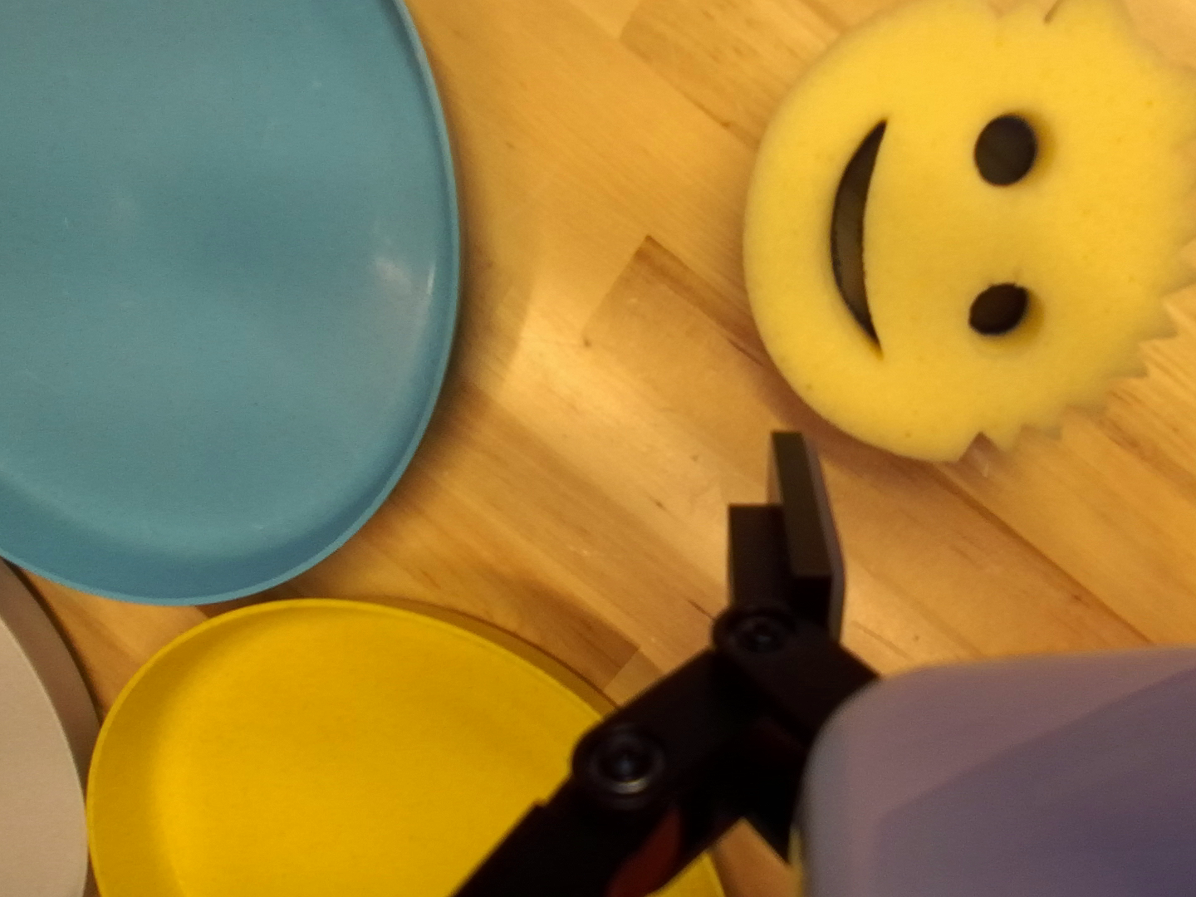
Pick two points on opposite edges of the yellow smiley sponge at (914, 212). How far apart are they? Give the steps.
Physical span ≈ 9.3 cm
Edges: (750, 188), (1178, 253)
Span in pixels = √((1178 − 750)² + (253 − 188)²) = 433 px
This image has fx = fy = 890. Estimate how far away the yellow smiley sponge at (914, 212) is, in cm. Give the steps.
Distance from the camera = focal length × physical span ÷ span in pixels = 890 × 9.3 ÷ 433 = 19.1 cm
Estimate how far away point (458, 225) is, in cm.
24.1
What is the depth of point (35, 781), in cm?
36.5
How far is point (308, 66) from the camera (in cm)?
25.8
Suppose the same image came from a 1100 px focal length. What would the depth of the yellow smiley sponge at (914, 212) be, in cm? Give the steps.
Distance from the camera = focal length × physical span ÷ span in pixels = 1100 × 9.3 ÷ 433 = 23.6 cm
